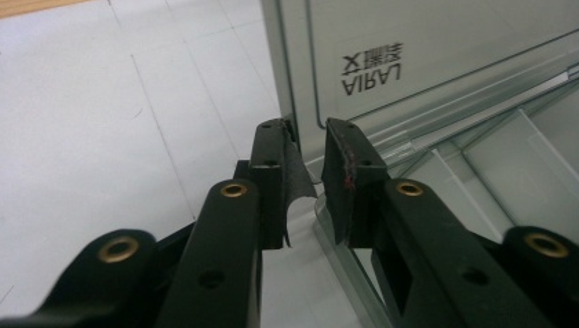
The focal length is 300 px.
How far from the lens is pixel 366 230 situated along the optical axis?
8.7 centimetres

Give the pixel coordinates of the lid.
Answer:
(444, 55)

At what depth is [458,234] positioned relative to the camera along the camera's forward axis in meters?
0.062

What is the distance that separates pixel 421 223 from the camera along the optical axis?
0.065m

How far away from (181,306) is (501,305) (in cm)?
5.0

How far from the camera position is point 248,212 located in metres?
0.069

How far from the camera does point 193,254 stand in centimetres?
5.7

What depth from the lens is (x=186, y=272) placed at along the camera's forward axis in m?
0.053

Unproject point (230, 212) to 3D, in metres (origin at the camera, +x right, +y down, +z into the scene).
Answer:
(-0.014, 0.011, 0.069)

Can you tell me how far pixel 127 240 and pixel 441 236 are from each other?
0.214ft

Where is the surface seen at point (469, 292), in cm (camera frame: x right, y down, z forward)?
(3.0, 2.1, 4.9)

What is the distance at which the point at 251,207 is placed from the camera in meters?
0.071

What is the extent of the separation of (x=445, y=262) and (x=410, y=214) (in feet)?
0.050

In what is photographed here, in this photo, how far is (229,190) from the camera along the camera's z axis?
7.9 centimetres
